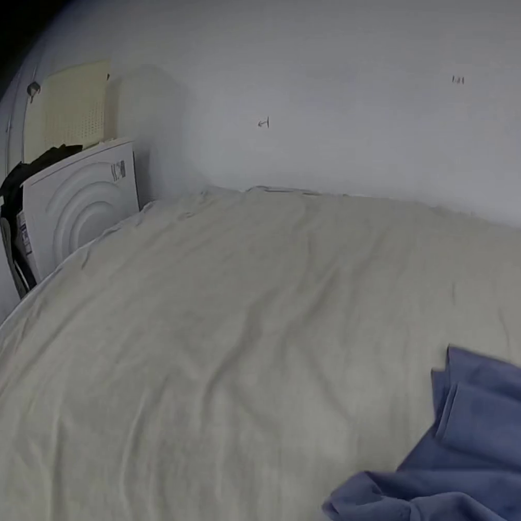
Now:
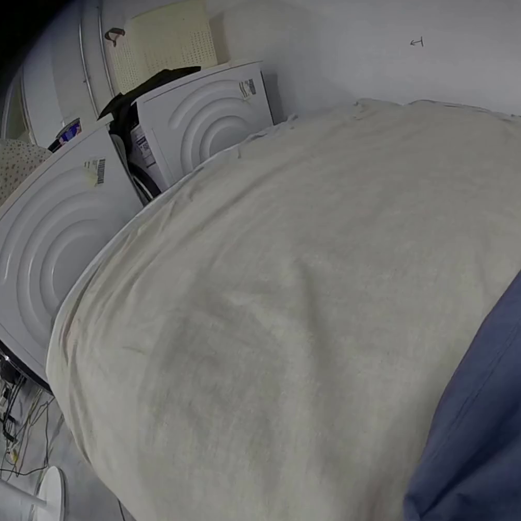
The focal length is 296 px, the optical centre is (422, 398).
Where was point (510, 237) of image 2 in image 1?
[177, 386]
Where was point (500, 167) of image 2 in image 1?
[231, 288]
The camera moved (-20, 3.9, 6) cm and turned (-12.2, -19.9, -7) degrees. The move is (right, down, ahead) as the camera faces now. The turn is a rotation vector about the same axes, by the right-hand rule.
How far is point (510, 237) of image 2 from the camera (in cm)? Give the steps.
In image 1: (177, 386)
Lens distortion: too large to triangulate
Depth by eye ≈ 19.9 cm
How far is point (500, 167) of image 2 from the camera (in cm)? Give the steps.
In image 1: (231, 288)
Lens distortion: too large to triangulate
Depth by eye ≈ 27.2 cm
